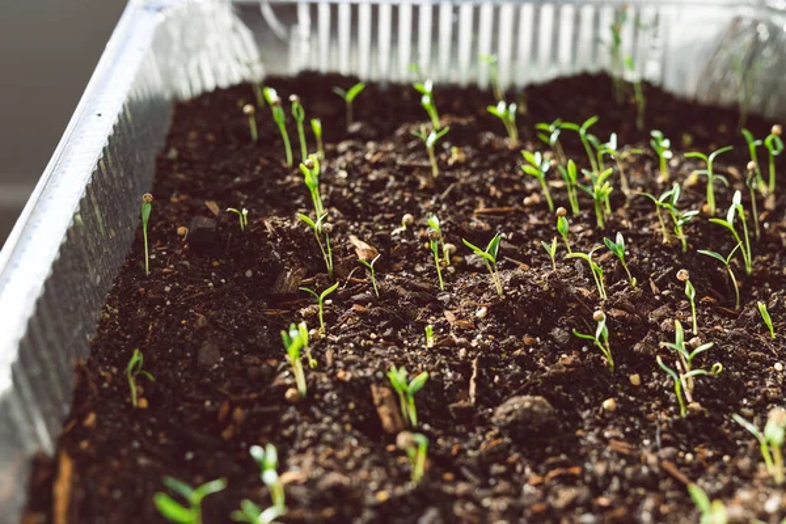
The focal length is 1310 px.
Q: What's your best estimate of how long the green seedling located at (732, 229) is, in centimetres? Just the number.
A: 3.0
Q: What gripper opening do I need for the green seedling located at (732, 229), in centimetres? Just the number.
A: 1.2
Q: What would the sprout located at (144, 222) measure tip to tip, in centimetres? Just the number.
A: 2.9
